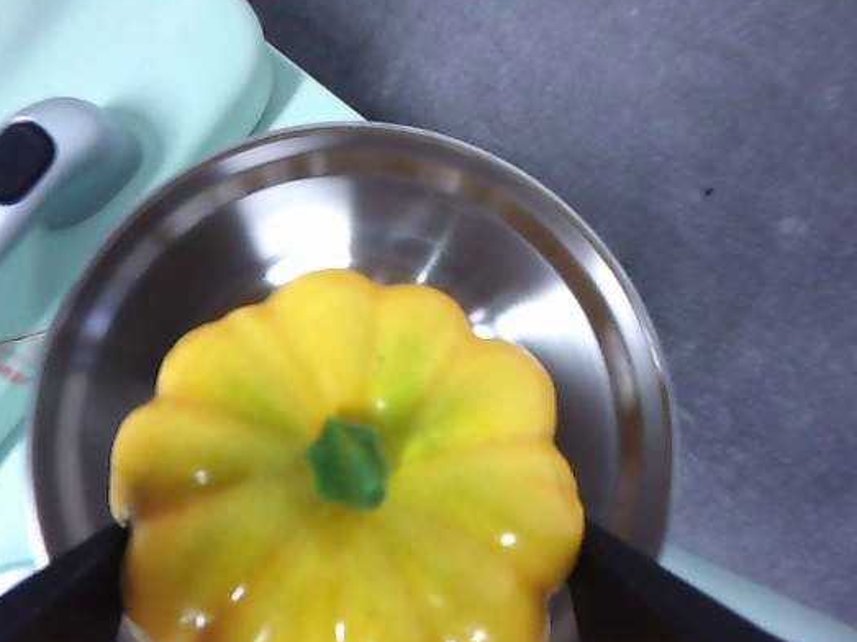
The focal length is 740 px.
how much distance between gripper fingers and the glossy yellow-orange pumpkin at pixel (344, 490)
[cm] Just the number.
2.6
